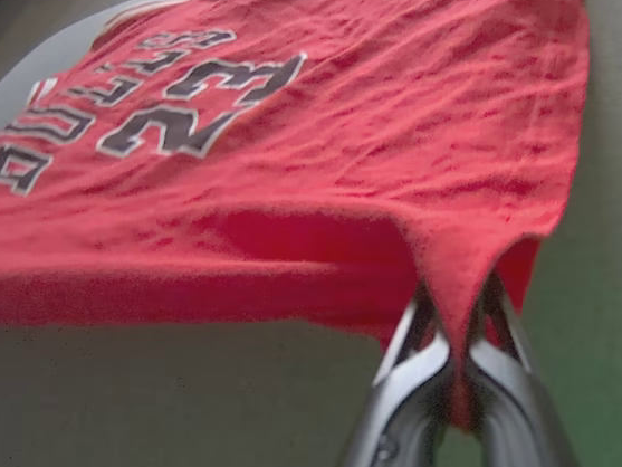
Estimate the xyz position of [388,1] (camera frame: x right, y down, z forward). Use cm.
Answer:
(3.8, -11.7, 27.9)

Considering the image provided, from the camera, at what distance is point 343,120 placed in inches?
8.88

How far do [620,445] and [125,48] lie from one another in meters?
0.374

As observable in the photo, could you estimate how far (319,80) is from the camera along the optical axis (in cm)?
25.5

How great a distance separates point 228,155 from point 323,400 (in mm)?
109

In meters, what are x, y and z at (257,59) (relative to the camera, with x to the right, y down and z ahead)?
(-0.026, -0.090, 0.300)

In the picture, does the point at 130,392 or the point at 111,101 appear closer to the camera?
the point at 130,392

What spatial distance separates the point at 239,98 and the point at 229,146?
0.119 ft

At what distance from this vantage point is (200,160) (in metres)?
0.253

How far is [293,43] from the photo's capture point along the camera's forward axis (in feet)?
0.973

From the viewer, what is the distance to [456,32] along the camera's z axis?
220mm

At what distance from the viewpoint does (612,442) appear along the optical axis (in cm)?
14.0

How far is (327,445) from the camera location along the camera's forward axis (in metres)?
0.196

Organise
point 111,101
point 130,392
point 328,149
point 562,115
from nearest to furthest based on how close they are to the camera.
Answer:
point 562,115 → point 328,149 → point 130,392 → point 111,101

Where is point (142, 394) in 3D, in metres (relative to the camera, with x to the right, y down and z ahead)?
(-0.070, 0.070, 0.262)

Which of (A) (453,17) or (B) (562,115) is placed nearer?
(B) (562,115)

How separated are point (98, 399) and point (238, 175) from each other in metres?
0.126

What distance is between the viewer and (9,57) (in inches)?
84.25

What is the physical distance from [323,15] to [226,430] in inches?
8.33

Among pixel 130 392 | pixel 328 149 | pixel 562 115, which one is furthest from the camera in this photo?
pixel 130 392

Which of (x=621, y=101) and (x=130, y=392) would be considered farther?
(x=130, y=392)

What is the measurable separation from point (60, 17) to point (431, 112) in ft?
7.260

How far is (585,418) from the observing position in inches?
5.78
